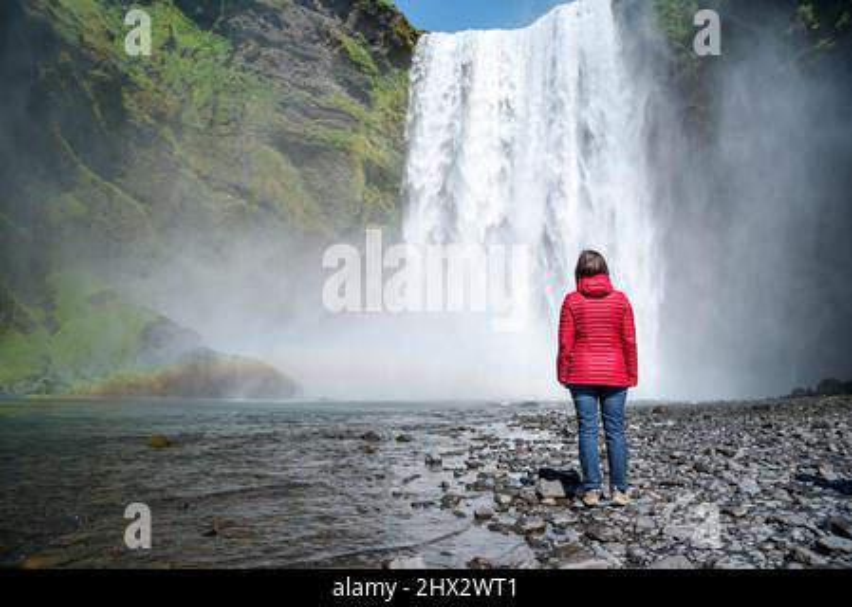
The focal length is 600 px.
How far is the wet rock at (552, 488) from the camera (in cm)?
586.7
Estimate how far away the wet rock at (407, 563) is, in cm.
387.3
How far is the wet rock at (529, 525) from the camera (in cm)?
492.2
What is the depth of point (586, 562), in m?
3.945
